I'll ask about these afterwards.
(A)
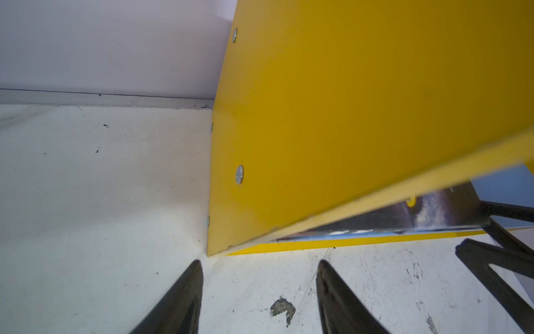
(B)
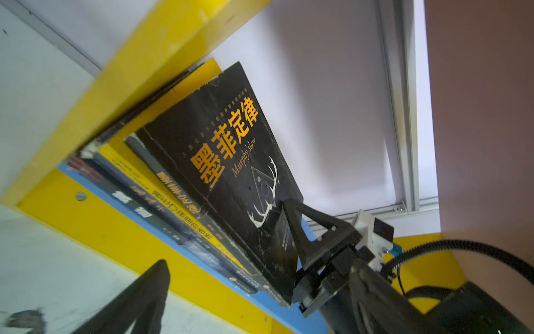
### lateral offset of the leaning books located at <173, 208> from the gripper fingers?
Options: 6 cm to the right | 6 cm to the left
6 cm to the left

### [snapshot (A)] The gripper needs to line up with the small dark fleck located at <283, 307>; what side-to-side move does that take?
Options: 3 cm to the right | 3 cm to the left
3 cm to the right

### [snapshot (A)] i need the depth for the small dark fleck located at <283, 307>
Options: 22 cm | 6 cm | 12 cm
22 cm

